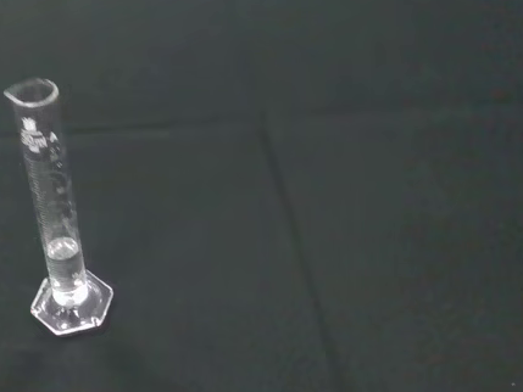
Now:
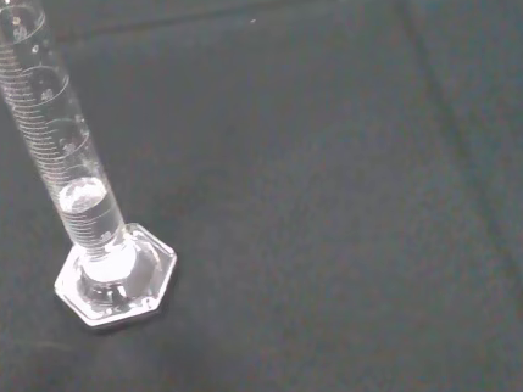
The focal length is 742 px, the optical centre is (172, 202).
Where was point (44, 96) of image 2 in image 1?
[57, 190]
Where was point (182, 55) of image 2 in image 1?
[116, 153]
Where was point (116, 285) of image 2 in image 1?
[73, 309]
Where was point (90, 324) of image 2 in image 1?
[56, 333]
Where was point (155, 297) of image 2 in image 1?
[99, 318]
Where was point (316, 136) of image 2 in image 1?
[206, 220]
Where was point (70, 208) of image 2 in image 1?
[54, 256]
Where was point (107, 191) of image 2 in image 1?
[79, 248]
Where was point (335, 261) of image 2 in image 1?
[215, 301]
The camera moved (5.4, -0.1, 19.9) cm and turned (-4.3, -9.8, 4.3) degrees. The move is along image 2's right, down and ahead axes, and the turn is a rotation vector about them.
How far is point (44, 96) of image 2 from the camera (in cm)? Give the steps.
Same point in image 1: (57, 190)
Lens distortion: small
With the camera's turn undone = (57, 190) rotated by (4.3, 9.8, -4.3) degrees = (182, 138)
Shift in x = 182 - 44 = 138 px
Pixels from centre = 182 - 172 = 10 px
Depth = (focal length * move right - pixels from centre * move ahead) / shift = (742 * 5.4 - 10 * 19.9) / 138 = (4006.8 - 199) / 138 = 3807.8 / 138 = 27.6 cm
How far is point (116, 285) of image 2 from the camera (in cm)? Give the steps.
Same point in image 1: (73, 309)
Lens distortion: small
With the camera's turn undone = (73, 309) rotated by (4.3, 9.8, -4.3) degrees = (207, 254)
Shift in x = 207 - 116 = 91 px
Pixels from centre = 207 - 172 = 35 px
Depth = (focal length * move right - pixels from centre * move ahead) / shift = (742 * 5.4 - 35 * 19.9) / 91 = (4006.8 - 696.5) / 91 = 3310.3 / 91 = 36.4 cm
